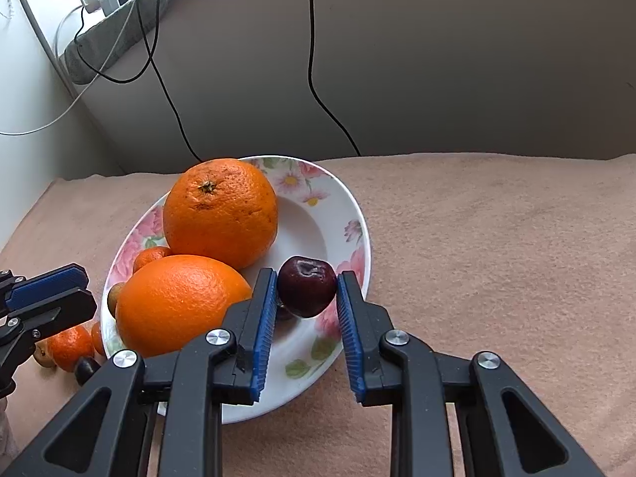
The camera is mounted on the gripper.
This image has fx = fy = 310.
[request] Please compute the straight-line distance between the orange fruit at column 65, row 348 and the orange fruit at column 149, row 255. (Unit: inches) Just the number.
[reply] 4.2
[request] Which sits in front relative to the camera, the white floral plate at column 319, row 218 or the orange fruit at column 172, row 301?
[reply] orange fruit
